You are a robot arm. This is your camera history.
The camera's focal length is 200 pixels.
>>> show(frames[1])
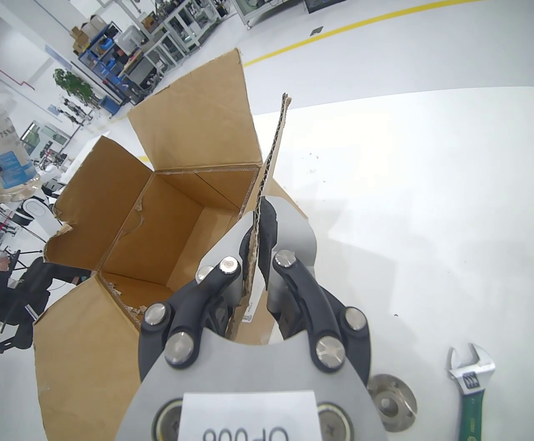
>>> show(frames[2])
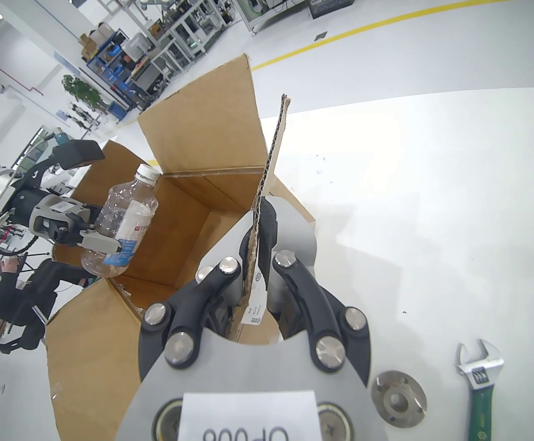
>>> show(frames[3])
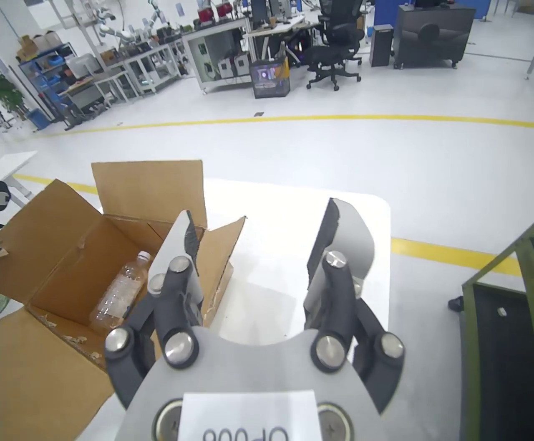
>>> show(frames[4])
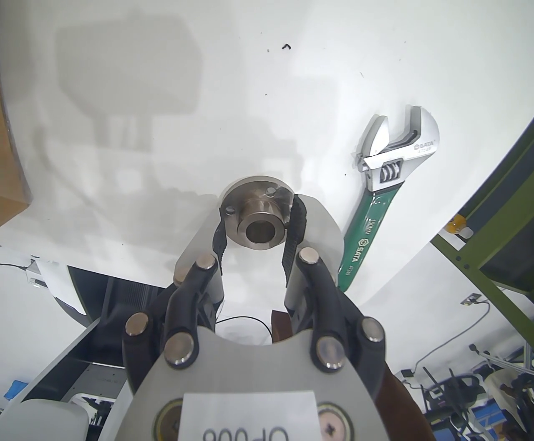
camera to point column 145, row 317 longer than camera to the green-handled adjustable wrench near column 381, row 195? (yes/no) no
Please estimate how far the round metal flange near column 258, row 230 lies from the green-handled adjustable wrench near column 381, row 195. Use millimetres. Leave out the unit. 87
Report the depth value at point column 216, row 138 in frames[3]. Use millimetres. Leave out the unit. 2315
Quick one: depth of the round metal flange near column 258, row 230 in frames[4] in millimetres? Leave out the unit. 120
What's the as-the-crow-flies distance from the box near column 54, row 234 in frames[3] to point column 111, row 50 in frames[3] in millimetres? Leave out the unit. 5800
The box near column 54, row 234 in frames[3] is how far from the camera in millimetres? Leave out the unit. 383
